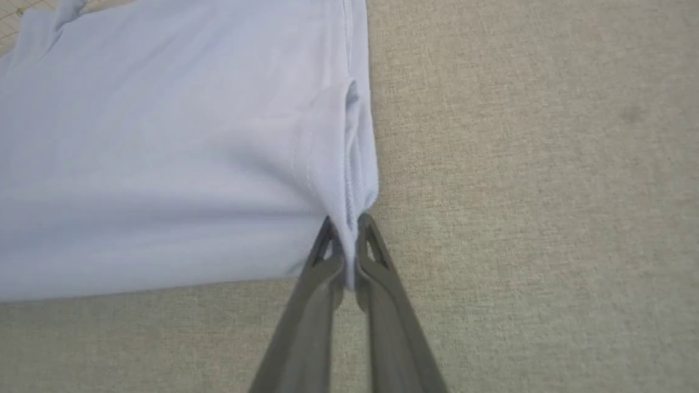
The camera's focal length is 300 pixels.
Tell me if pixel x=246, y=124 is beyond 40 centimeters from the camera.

Nope.

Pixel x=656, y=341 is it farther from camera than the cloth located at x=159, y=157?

Nope.

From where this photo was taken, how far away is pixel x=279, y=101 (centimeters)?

It's 19.1 centimeters away.

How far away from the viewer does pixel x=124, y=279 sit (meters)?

Maybe 0.176 meters.

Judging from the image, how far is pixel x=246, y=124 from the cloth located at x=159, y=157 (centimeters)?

Estimated: 6.4 centimeters.

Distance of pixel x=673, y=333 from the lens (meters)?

The camera is 0.129 meters from pixel x=673, y=333.

